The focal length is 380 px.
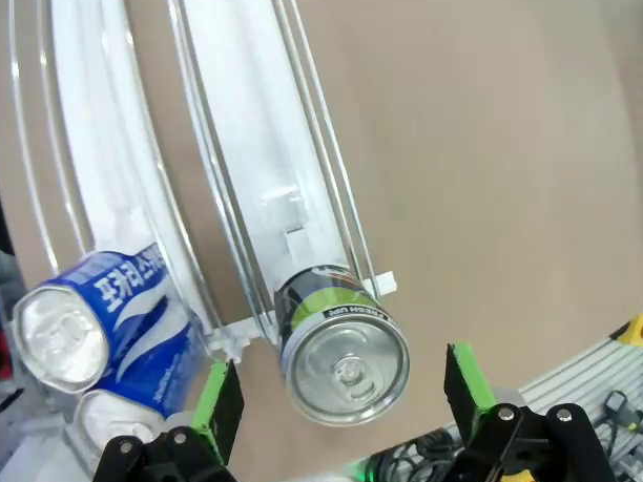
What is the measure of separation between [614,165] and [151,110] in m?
0.454

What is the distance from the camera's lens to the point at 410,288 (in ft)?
1.009

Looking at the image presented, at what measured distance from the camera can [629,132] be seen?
12.78 inches

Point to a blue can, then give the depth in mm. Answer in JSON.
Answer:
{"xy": [94, 321], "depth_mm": 138}

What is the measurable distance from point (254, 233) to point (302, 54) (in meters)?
0.142

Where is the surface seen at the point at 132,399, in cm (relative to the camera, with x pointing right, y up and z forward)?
(-8.6, -7.0, 14.7)

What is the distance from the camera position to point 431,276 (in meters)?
0.309

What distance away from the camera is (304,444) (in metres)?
0.316

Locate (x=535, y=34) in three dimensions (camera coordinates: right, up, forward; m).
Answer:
(0.206, 0.205, 0.291)

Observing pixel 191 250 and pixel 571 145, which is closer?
pixel 191 250

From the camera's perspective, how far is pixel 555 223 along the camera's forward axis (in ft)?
1.057

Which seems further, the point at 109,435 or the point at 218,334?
the point at 218,334

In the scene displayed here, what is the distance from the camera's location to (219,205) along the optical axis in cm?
27.3

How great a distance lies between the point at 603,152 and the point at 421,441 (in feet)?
1.448

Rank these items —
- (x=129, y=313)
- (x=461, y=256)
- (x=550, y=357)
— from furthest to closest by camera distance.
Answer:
(x=550, y=357) > (x=461, y=256) > (x=129, y=313)

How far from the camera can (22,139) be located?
0.240m

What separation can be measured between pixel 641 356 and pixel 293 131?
0.808 meters

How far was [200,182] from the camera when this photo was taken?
269 millimetres
